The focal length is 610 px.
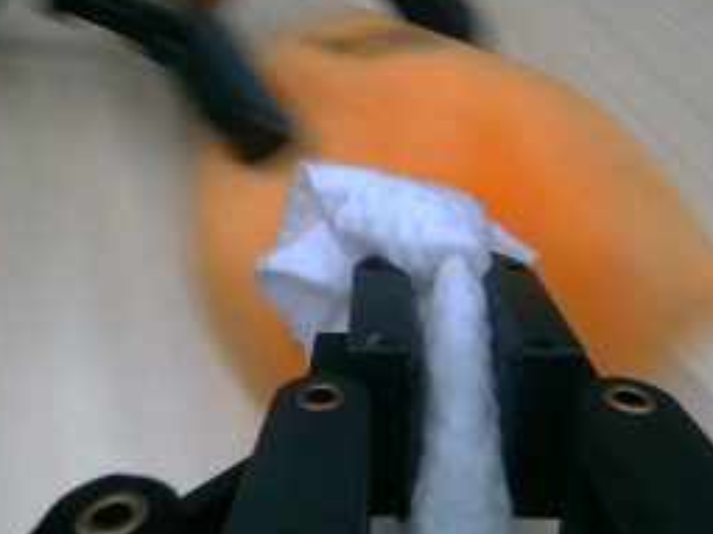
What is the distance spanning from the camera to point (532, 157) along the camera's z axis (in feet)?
0.411

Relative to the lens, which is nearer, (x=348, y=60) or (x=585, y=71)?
(x=348, y=60)

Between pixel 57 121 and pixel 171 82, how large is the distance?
0.053 m

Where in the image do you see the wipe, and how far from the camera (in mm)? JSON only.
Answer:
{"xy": [373, 219], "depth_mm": 102}

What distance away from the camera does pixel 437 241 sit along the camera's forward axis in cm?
9.6

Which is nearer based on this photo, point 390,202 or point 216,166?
point 390,202

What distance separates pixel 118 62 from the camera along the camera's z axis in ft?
0.960

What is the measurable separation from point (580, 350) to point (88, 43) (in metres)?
0.304

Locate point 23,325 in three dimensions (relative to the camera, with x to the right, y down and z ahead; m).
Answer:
(-0.109, 0.019, 0.204)

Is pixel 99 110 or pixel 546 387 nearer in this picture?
pixel 546 387

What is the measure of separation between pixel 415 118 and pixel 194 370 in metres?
0.109

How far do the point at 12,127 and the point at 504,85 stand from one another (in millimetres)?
219

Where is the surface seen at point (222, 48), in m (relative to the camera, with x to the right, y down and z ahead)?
(-0.031, -0.051, 0.141)

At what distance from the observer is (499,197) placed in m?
0.125

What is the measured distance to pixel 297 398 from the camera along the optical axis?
0.070 m

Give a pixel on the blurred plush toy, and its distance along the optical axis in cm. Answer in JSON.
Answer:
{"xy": [541, 141], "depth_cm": 12.8}

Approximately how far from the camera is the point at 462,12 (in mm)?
176

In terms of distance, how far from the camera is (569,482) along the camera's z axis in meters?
0.071

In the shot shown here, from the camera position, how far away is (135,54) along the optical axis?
0.976 feet
